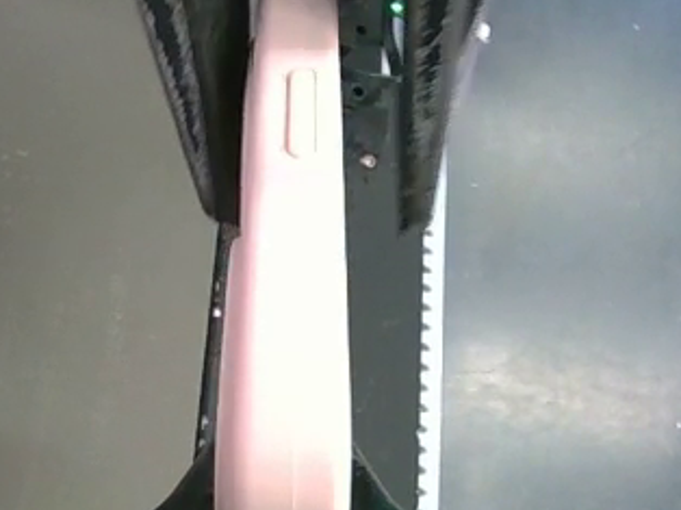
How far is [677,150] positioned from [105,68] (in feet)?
1.282

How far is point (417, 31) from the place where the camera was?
0.402 ft

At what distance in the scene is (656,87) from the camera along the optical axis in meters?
0.613

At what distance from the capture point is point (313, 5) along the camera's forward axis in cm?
12.2

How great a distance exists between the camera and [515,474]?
0.451 m

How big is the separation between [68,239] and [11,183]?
0.116 feet

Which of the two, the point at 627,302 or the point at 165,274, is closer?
the point at 165,274

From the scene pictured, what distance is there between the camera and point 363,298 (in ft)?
1.448

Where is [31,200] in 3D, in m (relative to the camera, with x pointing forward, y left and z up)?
(0.380, 0.141, 0.025)

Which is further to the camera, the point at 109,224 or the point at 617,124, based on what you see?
the point at 617,124

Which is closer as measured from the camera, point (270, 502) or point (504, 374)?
point (270, 502)

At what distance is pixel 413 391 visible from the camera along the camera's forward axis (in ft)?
1.433

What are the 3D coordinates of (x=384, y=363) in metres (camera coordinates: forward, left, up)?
(0.434, -0.022, -0.056)

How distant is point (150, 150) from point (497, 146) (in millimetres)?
215

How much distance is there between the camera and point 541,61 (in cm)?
56.7

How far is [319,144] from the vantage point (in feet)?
0.349
